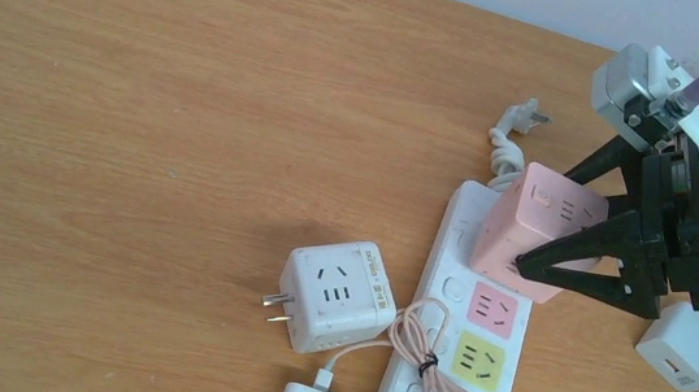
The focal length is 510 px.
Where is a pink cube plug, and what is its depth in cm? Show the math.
Location: (541, 213)
Edges: (507, 285), (568, 178)
Apparent size = sqrt((568 - 507)**2 + (285 - 178)**2) = 123 px
Real size ~ 8.2 cm
Depth = focal length * real size / apparent size = 510 * 8.2 / 123 = 34.0 cm
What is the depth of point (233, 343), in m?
0.338
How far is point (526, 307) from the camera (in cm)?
36.4
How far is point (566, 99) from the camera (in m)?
0.517
